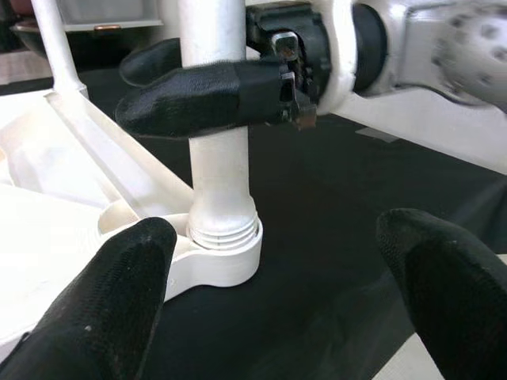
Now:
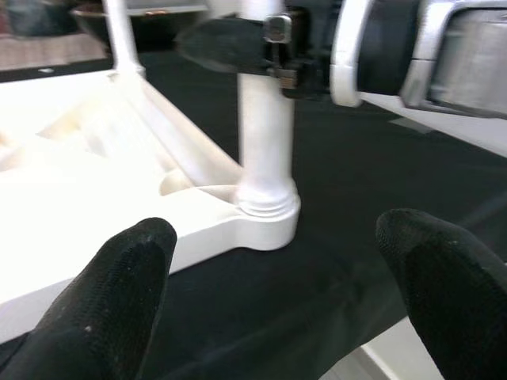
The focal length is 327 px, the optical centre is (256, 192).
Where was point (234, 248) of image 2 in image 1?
[192, 287]
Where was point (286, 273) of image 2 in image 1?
[254, 310]
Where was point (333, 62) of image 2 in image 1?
moved
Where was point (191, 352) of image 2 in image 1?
out of view
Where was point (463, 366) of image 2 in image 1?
on the gripper
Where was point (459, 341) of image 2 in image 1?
on the gripper
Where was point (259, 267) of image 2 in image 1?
[223, 306]
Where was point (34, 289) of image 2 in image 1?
out of view
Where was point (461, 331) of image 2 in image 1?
on the gripper
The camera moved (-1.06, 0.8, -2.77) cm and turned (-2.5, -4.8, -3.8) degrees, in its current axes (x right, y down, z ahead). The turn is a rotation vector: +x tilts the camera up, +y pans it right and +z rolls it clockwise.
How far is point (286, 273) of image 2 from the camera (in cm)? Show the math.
In image 1: (254, 310)
Lens distortion: small
With the camera's turn undone = (254, 310) rotated by (2.5, 4.8, 3.8) degrees = (274, 295)
Disparity in y = 295 − 273 = 22 px
Pixels from centre = 295 − 192 = 103 px
Depth = (focal length × move down − pixels from centre × move ahead) ÷ disparity = (327 × 0.8 − 103 × (-2.77)) ÷ 22 = (261.6 − (-285.31)) ÷ 22 = 546.91 ÷ 22 = 24.9 cm
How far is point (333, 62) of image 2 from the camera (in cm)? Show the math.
In image 1: it moved, so can't triangulate
Depth ≈ 15.1 cm
